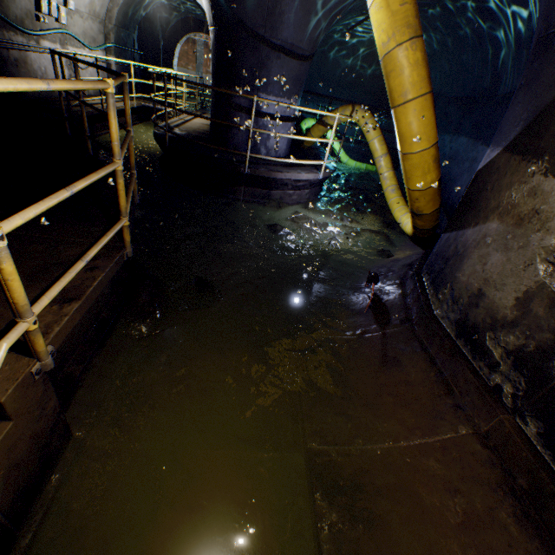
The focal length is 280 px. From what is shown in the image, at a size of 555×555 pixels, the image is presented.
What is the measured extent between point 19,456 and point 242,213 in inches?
196

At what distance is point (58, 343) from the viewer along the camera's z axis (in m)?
1.67

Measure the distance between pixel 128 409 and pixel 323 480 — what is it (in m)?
1.65

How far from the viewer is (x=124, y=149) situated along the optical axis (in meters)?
2.41

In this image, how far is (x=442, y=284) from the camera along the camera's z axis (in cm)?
309

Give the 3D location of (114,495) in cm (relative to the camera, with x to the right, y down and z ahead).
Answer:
(-108, 145, 184)

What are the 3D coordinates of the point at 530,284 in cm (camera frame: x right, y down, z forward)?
(192, 6, 211)

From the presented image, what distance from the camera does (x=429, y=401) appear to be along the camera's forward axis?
2486 mm

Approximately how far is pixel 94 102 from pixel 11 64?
7.77 ft

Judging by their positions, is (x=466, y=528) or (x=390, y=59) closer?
(x=466, y=528)

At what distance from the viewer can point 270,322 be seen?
11.5 ft

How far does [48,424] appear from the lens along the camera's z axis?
1.65 metres

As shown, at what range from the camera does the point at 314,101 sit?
1347cm

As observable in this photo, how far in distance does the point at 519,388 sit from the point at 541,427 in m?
0.27

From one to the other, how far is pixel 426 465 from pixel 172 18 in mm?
20611

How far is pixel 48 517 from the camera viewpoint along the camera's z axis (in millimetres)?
1664

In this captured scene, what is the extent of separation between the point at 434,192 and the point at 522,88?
1202 mm

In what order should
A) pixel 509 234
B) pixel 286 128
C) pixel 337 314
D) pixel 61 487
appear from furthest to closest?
1. pixel 286 128
2. pixel 337 314
3. pixel 509 234
4. pixel 61 487

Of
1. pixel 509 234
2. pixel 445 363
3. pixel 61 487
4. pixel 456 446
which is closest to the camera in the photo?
pixel 61 487

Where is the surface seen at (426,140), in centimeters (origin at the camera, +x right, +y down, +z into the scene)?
(165, -151, 307)

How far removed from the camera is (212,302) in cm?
343

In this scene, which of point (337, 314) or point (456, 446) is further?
point (337, 314)

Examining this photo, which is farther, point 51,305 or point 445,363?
point 445,363
